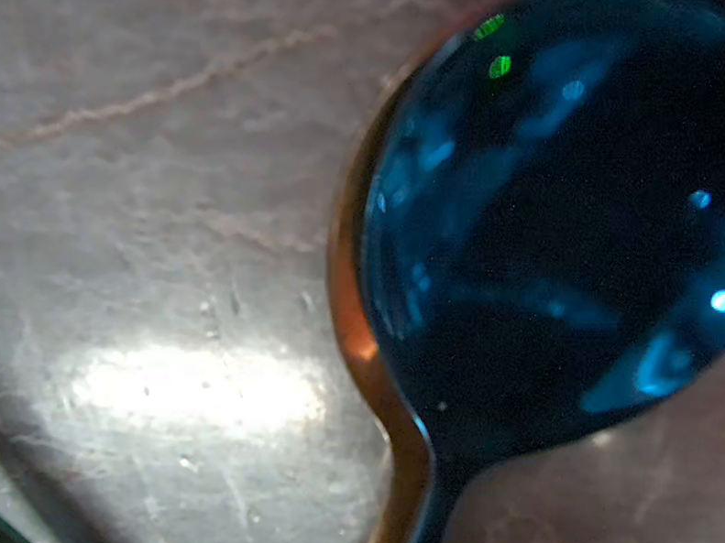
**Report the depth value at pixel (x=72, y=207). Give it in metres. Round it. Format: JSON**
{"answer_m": 0.08}

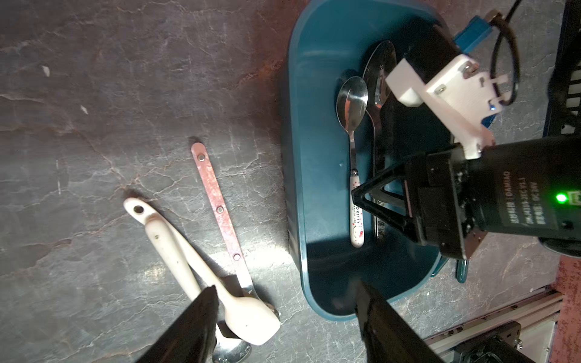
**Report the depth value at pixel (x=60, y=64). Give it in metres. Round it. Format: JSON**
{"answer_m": 0.14}

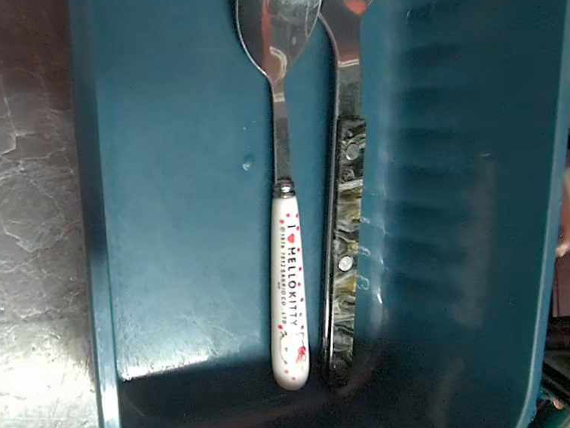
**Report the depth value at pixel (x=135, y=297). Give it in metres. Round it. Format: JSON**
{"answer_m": 0.20}

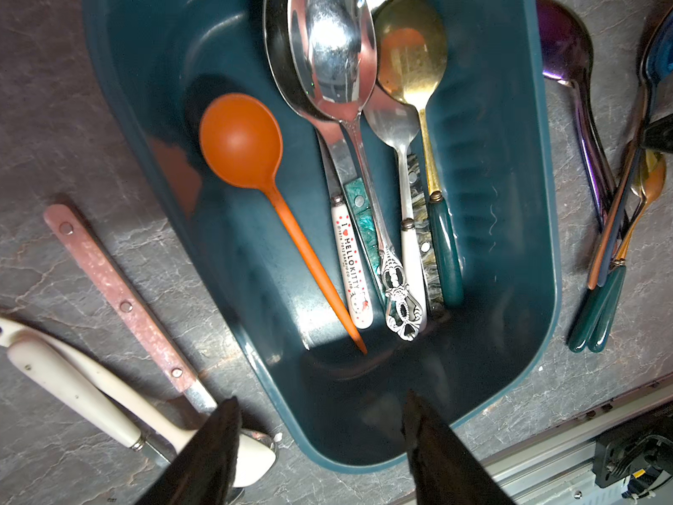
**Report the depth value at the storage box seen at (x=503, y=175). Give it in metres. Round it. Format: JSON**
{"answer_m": 0.16}

